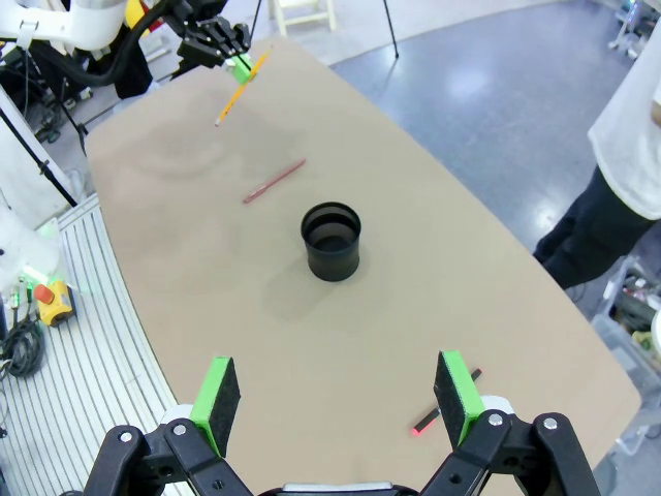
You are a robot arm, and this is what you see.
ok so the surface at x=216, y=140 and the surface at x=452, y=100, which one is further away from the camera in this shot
the surface at x=452, y=100

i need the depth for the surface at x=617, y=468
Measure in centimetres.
101.1 centimeters

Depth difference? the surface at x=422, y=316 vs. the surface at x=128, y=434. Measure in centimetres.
46.5 centimeters

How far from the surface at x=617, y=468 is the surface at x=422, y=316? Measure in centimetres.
134.8 centimeters

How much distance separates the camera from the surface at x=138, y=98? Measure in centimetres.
176.8 centimeters

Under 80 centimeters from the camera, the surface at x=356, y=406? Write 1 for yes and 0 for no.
1

